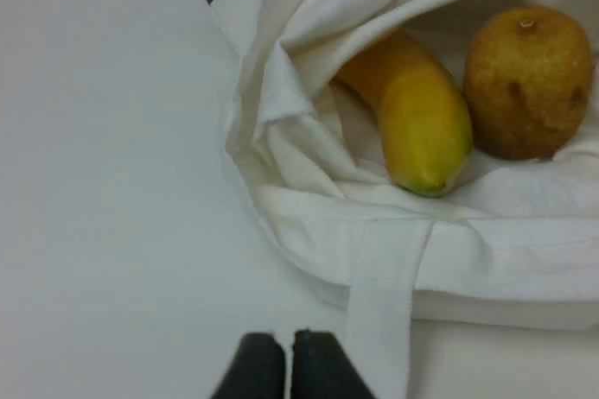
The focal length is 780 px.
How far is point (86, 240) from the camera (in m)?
0.378
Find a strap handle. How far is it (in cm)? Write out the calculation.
Pixel: (384, 299)
Opposite edges: (345, 310), (410, 320)
Size in pixels = √((410 - 345)² + (320 - 310)²) = 66 px
Real size ≈ 2.3 cm
Depth = focal length · real size / size in pixels = 780 · 2.3 / 66 = 27.2 cm
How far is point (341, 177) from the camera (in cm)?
31.2
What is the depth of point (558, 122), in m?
0.316
